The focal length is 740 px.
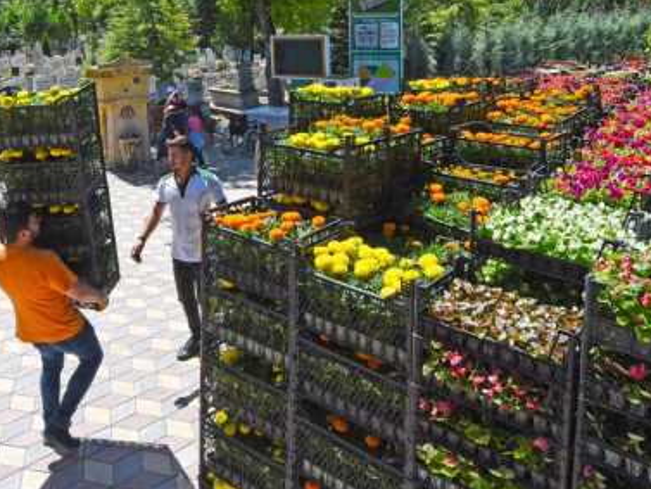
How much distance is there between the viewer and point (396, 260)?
4258mm

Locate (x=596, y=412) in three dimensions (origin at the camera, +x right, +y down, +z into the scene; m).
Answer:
(1.17, 0.72, 3.13)

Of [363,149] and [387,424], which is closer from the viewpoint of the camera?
[387,424]

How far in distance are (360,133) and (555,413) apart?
4.03m

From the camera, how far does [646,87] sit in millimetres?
15329

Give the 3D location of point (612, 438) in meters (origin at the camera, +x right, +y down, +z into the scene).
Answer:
(1.23, 0.83, 3.11)

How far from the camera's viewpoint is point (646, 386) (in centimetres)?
295

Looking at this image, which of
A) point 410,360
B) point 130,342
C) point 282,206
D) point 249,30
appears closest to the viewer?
point 410,360

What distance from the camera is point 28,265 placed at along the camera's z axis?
5.43 m

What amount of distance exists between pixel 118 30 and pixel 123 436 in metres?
23.5

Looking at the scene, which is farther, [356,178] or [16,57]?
[16,57]

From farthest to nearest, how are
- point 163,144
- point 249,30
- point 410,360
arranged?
point 249,30
point 163,144
point 410,360

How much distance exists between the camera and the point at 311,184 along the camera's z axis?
650 centimetres

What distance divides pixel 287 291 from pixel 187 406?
9.71 ft

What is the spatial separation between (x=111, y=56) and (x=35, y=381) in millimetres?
22180

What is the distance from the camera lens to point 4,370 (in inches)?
298

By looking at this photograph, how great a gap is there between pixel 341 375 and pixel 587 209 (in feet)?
6.34

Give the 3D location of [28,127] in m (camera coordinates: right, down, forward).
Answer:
(-2.65, -1.07, 6.95)

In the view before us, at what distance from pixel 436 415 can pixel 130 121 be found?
1509 cm

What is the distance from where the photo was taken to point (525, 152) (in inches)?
287

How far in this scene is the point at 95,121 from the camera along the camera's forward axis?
25.2 ft

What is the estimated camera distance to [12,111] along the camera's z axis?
690 cm

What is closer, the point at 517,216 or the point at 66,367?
the point at 517,216
